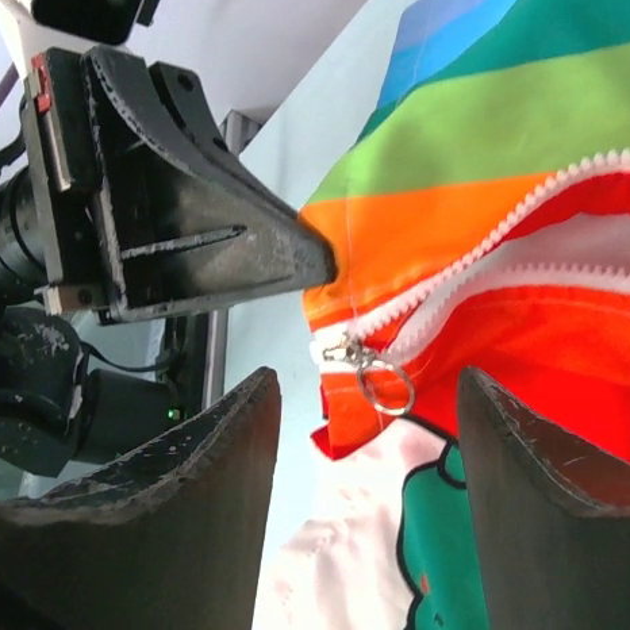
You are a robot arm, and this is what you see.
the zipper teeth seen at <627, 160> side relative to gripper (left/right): right
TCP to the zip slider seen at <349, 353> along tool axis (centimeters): 2.8
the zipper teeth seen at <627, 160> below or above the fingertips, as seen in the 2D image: above
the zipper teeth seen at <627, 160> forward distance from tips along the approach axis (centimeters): 4.7
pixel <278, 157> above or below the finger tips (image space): above
